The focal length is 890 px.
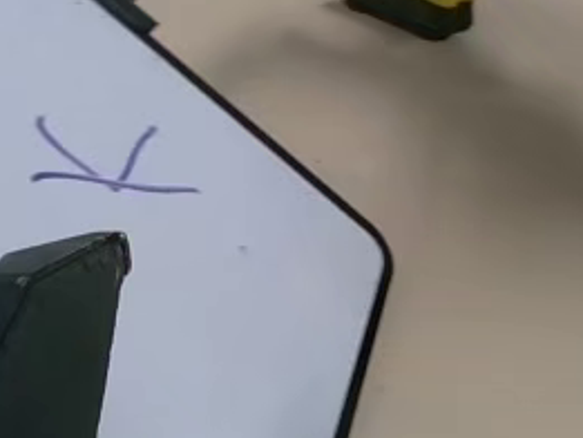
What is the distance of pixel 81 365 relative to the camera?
8.8 cm

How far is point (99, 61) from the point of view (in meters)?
0.27

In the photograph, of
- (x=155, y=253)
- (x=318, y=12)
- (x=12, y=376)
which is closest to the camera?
(x=12, y=376)

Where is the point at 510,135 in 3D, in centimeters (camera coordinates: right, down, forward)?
(9.8, -3.7, 38.8)

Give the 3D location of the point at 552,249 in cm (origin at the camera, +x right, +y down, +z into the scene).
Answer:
(9.9, 1.1, 32.7)

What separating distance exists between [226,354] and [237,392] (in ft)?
0.04

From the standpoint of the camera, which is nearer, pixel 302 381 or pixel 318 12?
pixel 302 381

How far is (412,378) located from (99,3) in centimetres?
15.6

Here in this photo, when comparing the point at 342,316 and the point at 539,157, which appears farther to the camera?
the point at 539,157

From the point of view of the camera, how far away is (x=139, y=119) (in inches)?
10.45

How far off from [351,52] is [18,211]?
10.65 inches

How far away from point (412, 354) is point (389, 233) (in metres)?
0.06

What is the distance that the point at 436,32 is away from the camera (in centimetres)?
46.0

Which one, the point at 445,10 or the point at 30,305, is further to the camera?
the point at 445,10

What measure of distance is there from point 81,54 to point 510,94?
226 mm

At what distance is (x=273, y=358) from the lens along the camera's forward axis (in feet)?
0.79

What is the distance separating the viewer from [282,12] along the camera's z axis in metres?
0.49

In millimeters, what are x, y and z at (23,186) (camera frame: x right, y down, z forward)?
(-65, -8, 219)

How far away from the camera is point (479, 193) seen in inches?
13.99

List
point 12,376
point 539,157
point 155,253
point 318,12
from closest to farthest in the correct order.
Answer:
point 12,376 → point 155,253 → point 539,157 → point 318,12

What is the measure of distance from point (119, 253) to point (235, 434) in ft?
0.40

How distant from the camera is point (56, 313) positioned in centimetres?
8.1

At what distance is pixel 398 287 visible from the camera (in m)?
0.31
